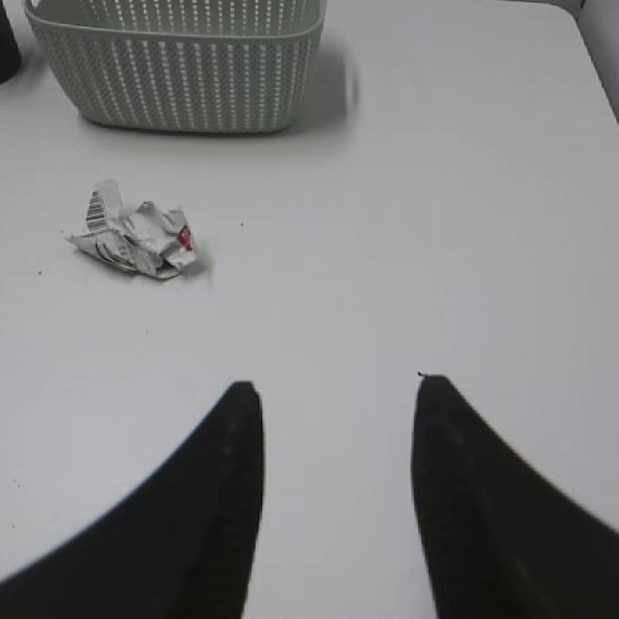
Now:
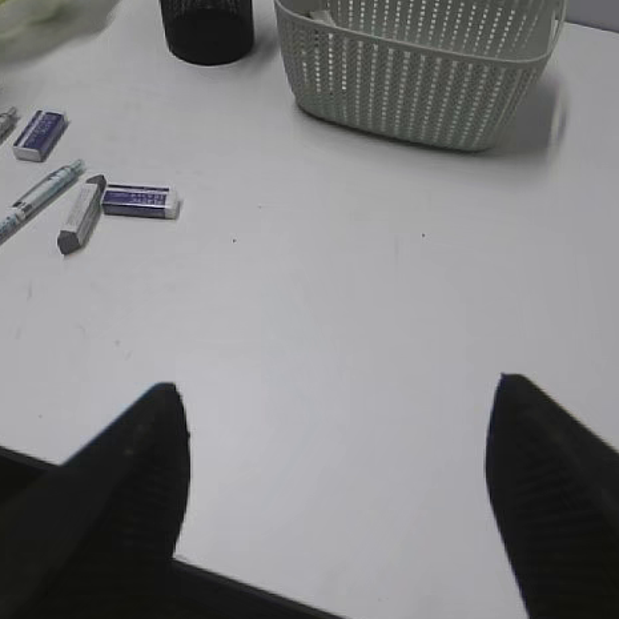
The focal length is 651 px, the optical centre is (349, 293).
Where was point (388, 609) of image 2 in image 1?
[275, 598]
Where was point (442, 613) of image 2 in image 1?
[328, 584]
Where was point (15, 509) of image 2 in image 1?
on the gripper
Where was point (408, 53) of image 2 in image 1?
[180, 44]
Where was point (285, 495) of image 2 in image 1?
hidden
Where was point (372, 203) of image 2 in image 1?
[182, 202]
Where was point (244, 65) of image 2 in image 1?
[15, 84]
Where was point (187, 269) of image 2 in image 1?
out of view
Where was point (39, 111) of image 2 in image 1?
out of view
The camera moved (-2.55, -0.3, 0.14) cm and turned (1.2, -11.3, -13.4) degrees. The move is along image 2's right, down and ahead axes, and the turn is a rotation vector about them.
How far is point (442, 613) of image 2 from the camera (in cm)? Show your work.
Same point in image 1: (328, 584)
Lens distortion: small
Without the rotation = (328, 584) rotated by (-1.2, 11.3, 13.4) degrees = (387, 603)
Parallax in x = 387 - 442 = -55 px
Pixels from centre = 387 - 349 = 38 px
Depth = (focal length × move right - pixels from centre × move ahead) / parallax = (651 × (-2.55) - 38 × 0.14) / (-55) = (-1660.05 - 5.32) / (-55) = -1665.37 / (-55) = 30.3 cm
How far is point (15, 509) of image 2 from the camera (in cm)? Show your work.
Same point in image 1: it moves with the camera, so can't triangulate
Estimated depth ≈ 7.7 cm
